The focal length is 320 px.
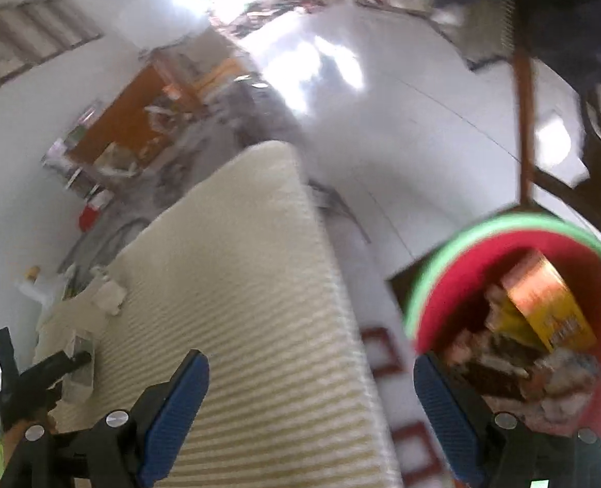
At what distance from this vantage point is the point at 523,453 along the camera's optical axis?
0.049 meters

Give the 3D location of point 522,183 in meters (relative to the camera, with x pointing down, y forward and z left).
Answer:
(-0.126, 0.487, -0.417)

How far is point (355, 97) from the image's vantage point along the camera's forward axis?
1.826m

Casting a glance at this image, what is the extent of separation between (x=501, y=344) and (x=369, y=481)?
9.39 inches

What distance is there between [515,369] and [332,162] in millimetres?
1441

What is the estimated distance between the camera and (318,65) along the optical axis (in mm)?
2408

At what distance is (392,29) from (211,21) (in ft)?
6.683

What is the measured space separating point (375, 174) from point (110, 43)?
2.924 metres

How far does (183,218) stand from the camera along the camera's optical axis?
43.7cm

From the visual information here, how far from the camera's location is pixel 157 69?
2.154 feet

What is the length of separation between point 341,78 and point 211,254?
2135mm

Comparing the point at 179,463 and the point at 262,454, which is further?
the point at 179,463

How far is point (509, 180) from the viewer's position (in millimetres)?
989

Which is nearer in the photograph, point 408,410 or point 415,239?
point 408,410

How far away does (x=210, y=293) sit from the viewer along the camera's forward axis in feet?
1.036

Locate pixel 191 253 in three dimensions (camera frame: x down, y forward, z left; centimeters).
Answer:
(1.0, 37.6, 13.5)

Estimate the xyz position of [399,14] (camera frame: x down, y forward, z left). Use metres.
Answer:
(-2.222, 2.331, -0.897)

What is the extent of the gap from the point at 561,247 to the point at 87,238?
102.6 centimetres

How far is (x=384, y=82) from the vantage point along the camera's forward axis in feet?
5.777

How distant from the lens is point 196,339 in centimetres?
29.2

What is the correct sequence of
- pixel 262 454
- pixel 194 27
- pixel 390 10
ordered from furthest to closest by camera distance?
pixel 194 27 → pixel 390 10 → pixel 262 454

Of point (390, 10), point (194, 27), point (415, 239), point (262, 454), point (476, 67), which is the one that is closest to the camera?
point (262, 454)

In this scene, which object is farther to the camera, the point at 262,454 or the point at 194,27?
the point at 194,27
